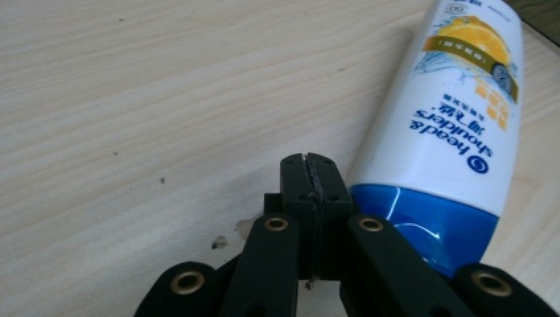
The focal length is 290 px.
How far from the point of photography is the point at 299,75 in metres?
0.161

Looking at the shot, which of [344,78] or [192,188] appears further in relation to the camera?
[344,78]

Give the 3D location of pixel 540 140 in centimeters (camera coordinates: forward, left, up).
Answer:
(15.6, -14.4, 1.0)

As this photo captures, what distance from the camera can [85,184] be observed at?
11.8 centimetres

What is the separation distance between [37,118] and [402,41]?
0.208m

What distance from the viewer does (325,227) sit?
78 mm

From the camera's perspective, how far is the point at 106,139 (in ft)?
0.425

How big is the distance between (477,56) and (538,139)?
7.2 cm

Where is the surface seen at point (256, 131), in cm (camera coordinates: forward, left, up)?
(14.0, 1.1, 1.3)

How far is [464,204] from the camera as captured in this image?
94 millimetres

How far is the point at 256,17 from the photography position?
0.182 metres

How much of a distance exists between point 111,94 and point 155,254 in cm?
8.5

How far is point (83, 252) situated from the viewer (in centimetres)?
10.6

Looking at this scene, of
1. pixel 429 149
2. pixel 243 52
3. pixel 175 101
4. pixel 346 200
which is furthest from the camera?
pixel 243 52

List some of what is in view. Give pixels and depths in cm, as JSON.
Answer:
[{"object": "bottle", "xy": [456, 119], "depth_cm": 10.7}]

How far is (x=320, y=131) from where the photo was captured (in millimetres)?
144

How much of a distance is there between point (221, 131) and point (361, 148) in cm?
6.9

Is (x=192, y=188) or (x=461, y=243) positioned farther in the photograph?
(x=192, y=188)
